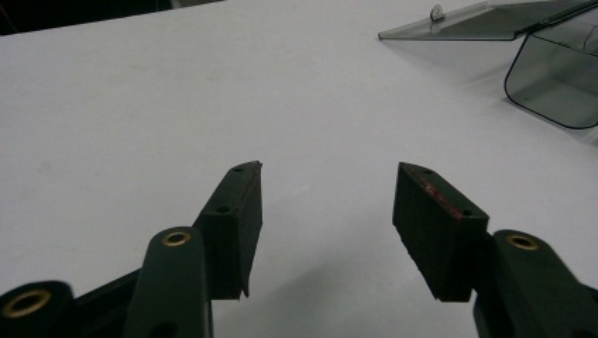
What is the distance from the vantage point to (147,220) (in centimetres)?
14.4

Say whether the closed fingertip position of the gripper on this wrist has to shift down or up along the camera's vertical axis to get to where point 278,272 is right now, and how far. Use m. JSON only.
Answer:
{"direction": "down", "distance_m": 0.035}

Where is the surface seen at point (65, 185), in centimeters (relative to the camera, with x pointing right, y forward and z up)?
(-12.3, 16.0, -0.8)

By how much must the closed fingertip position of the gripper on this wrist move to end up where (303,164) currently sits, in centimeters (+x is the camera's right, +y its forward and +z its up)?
(-0.7, 5.8, 1.0)

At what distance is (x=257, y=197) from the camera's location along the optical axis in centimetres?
9.6

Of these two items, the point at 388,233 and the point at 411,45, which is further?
the point at 411,45

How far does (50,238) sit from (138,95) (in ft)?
0.39

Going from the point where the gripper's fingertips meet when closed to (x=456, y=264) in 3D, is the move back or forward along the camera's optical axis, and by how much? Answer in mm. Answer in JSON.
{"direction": "back", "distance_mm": 43}

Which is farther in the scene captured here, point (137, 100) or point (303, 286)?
point (137, 100)

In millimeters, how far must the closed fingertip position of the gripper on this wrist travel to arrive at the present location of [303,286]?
41

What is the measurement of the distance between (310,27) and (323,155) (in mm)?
193

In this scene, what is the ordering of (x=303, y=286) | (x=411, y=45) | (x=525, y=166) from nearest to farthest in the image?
1. (x=303, y=286)
2. (x=525, y=166)
3. (x=411, y=45)

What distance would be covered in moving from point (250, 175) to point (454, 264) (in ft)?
0.19

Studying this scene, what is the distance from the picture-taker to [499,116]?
20.6 centimetres

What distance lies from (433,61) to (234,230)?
256mm

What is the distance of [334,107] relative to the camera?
0.694ft

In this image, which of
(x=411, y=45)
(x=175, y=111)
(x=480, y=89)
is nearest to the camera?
(x=175, y=111)

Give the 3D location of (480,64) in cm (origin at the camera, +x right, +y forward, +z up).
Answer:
(15.5, 26.1, 9.1)

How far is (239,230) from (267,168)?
98mm

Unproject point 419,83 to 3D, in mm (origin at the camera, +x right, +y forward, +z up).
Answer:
(93, 236, 66)

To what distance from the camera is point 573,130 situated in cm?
19.7

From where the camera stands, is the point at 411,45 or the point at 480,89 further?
the point at 411,45

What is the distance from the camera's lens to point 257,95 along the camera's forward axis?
0.22m

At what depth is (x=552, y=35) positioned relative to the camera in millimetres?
225

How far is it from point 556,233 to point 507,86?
0.437ft

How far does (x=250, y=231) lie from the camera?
8.5cm

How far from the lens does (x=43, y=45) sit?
278mm
